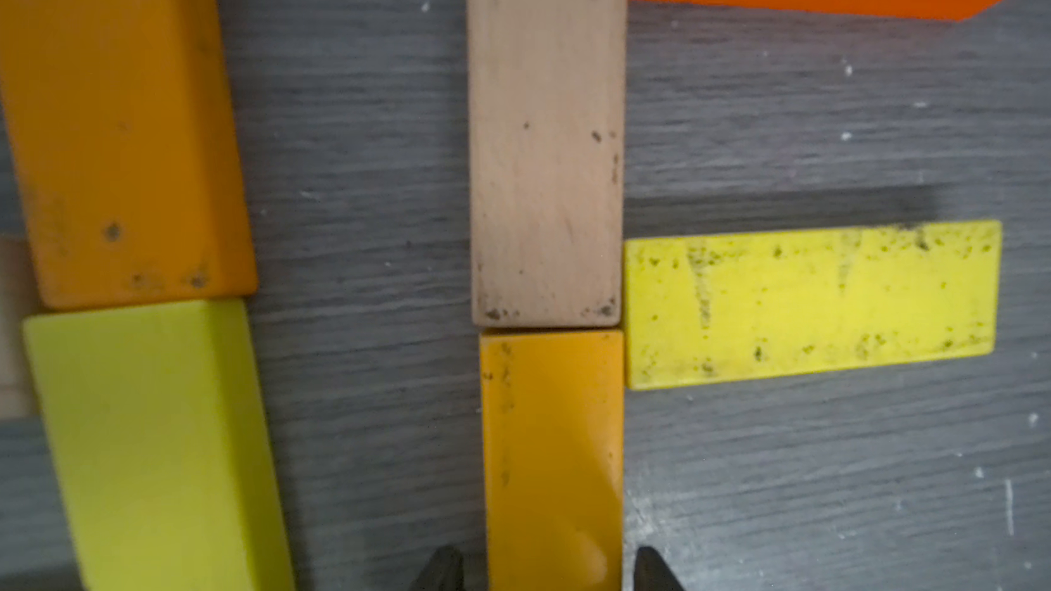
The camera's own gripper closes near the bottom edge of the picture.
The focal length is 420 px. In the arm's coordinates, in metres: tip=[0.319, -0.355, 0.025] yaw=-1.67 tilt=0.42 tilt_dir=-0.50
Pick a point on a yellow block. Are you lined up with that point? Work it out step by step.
Yellow block: at (809, 303)
Spot straight below the gripper: (537, 573)
Offset right in the picture ≈ 0.059 m
Offset up in the picture ≈ 0.056 m
Picture right, in the arm's axes = (cos(yaw), sin(yaw)) = (cos(-1.67), sin(-1.67)) = (-0.099, -0.995)
Picture up, in the arm's axes = (-sin(yaw), cos(yaw)) = (0.995, -0.099)
Move = offset right × picture right + offset up × picture up = 0.059 × (-0.099, -0.995) + 0.056 × (0.995, -0.099) = (0.050, -0.064) m
New position = tip + move = (0.319, -0.355) + (0.050, -0.064) = (0.369, -0.419) m
Length of the move = √(0.050² + (-0.064)²) = 0.081 m
Lined up (within 0.02 m)? 0.081 ≥ 0.02, so no
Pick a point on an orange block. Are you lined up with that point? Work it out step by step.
Orange block: at (552, 495)
Spot straight below the gripper: (537, 573)
Offset right in the picture ≈ 0.002 m
Offset up in the picture ≈ 0.021 m
Picture right, in the arm's axes = (cos(yaw), sin(yaw)) = (cos(-1.67), sin(-1.67)) = (-0.099, -0.995)
Picture up, in the arm's axes = (-sin(yaw), cos(yaw)) = (0.995, -0.099)
Move = offset right × picture right + offset up × picture up = 0.002 × (-0.099, -0.995) + 0.021 × (0.995, -0.099) = (0.021, -0.004) m
New position = tip + move = (0.319, -0.355) + (0.021, -0.004) = (0.340, -0.359) m
Length of the move = √(0.021² + (-0.004)²) = 0.021 m
Lined up (within 0.02 m)? 0.021 ≥ 0.02, so no
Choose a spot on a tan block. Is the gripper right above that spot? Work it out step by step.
Tan block: at (546, 146)
Spot straight below the gripper: (537, 573)
Offset right in the picture ≈ 0.002 m
Offset up in the picture ≈ 0.085 m
Picture right, in the arm's axes = (cos(yaw), sin(yaw)) = (cos(-1.67), sin(-1.67)) = (-0.099, -0.995)
Picture up, in the arm's axes = (-sin(yaw), cos(yaw)) = (0.995, -0.099)
Move = offset right × picture right + offset up × picture up = 0.002 × (-0.099, -0.995) + 0.085 × (0.995, -0.099) = (0.084, -0.010) m
New position = tip + move = (0.319, -0.355) + (0.084, -0.010) = (0.403, -0.365) m
Length of the move = √(0.084² + (-0.010)²) = 0.085 m
Lined up (within 0.02 m)? 0.085 ≥ 0.02, so no
